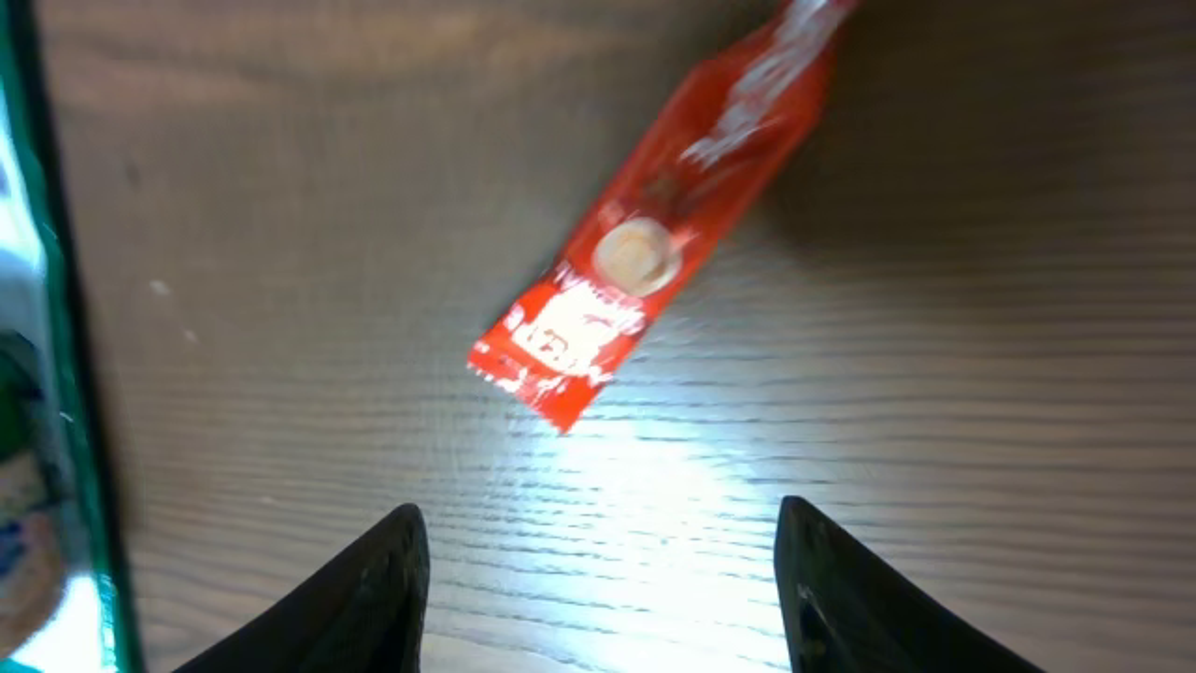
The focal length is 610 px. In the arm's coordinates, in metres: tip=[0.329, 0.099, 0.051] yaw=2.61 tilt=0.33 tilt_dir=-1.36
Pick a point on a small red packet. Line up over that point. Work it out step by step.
Small red packet: at (737, 120)
Where the gripper would land: (652, 419)
Error right in the picture ≈ 0.019 m
Error up in the picture ≈ 0.073 m
Picture right, in the arm's axes = (cos(yaw), sin(yaw)) = (cos(2.61), sin(2.61)) = (-0.862, 0.507)
Picture up, in the arm's axes = (-sin(yaw), cos(yaw)) = (-0.507, -0.862)
Move = error right × picture right + error up × picture up = 0.019 × (-0.862, 0.507) + 0.073 × (-0.507, -0.862) = (-0.053, -0.053) m
Goal = tip + move = (0.329, 0.099) + (-0.053, -0.053) = (0.276, 0.046) m
Distance to move = √((-0.053)² + (-0.053)²) = 0.075 m
Lined up to begin with (within 0.02 m)? 0.075 ≥ 0.02, so no
